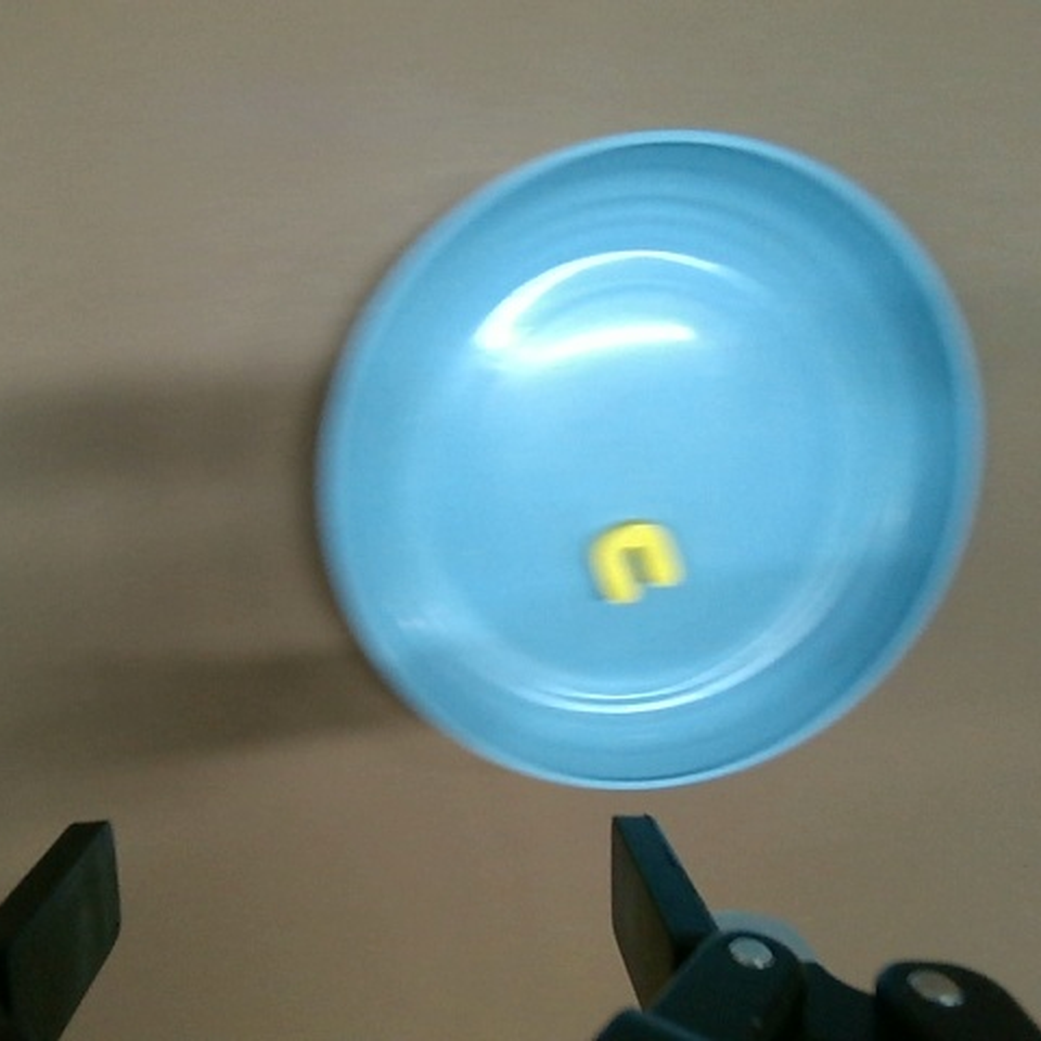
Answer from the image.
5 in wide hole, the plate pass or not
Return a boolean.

False

